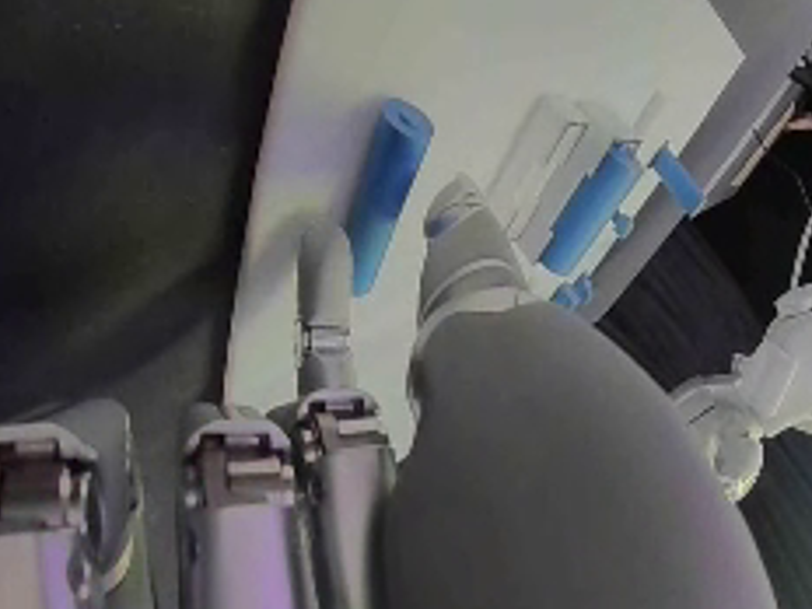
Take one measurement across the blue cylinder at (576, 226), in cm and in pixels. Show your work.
Physical span ~ 5.9 cm
Opposite edges: (546, 267), (632, 152)
Span in the image = sqrt((632 - 546)**2 + (267 - 152)**2) = 144 px
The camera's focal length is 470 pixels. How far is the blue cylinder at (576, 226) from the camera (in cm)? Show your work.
Depth = focal length * physical span / span in the image = 470 * 5.9 / 144 = 19.3 cm
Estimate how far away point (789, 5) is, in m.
0.285
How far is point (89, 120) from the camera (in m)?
0.072
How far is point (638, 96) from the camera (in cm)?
21.2
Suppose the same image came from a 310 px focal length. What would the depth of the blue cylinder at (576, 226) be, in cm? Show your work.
Depth = focal length * physical span / span in the image = 310 * 5.9 / 144 = 12.7 cm
